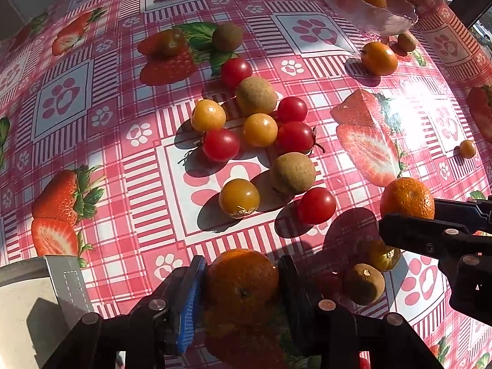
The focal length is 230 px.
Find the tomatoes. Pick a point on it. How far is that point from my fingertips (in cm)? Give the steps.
Where the fingertips would meet: at (241, 261), depth ≈ 13.1 cm
Tomatoes: at (220, 144), depth ≈ 13.2 cm
Ahead = object depth - fingertip depth = 13.2 - 13.1 = 0.1 cm
Right of the fingertips ≈ -1.3 cm
Down from the fingertips ≈ -6.9 cm
Distance = √(ahead² + right² + down²) = √(0.1² + (-1.3)² + (-6.9)²) = 7.0 cm
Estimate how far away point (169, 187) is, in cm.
14.3
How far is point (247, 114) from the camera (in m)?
0.144
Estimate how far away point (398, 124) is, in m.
0.164
